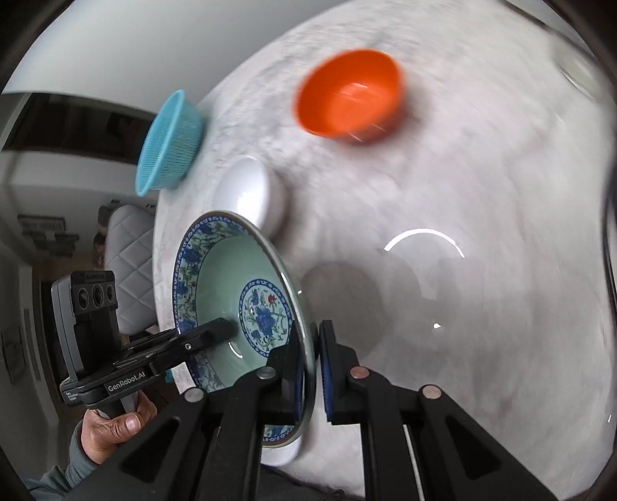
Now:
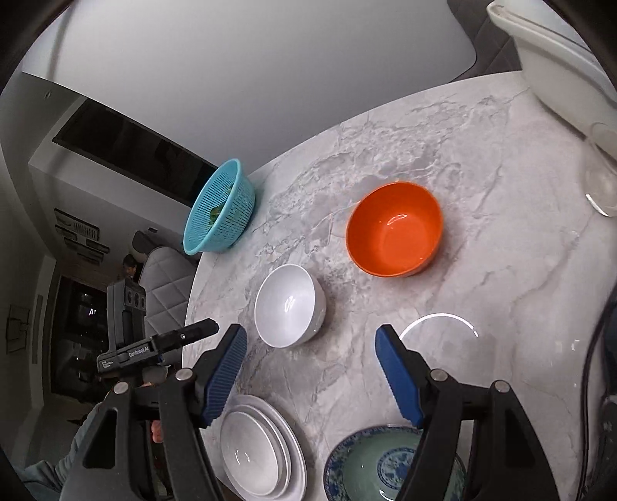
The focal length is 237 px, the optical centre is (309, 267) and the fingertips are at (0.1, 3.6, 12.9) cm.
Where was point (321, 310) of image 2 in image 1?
[280, 202]
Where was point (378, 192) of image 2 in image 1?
[327, 66]
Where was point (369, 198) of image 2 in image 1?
[317, 73]
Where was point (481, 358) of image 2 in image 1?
[481, 225]
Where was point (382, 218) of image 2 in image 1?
[334, 89]
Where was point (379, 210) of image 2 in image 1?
[329, 82]
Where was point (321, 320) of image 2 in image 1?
[281, 213]
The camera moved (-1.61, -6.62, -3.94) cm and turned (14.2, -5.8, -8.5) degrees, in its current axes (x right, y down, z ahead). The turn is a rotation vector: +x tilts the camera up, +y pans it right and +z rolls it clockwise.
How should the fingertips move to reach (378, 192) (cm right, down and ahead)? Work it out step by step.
Same point in image 1: (327, 66)
Lens distortion: too large to triangulate
Depth ≈ 26.1 cm
Right of the camera ≈ 8.1 cm
Down from the camera ≈ -8.9 cm
Offset = (right, down, depth) - fingertips = (8.1, -8.9, 26.1) - (0.1, 3.6, 12.9) = (8.0, -12.5, 13.2) cm
Between the fingers? no
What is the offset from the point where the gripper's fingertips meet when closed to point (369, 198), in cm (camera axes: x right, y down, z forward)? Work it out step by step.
Same point in image 1: (317, 73)
Lens distortion: too large to triangulate
Depth ≈ 26.7 cm
Right of the camera ≈ 7.1 cm
Down from the camera ≈ -8.3 cm
Offset = (right, down, depth) - fingertips = (7.1, -8.3, 26.7) - (0.1, 3.6, 12.9) = (7.0, -11.9, 13.8) cm
Between the fingers? no
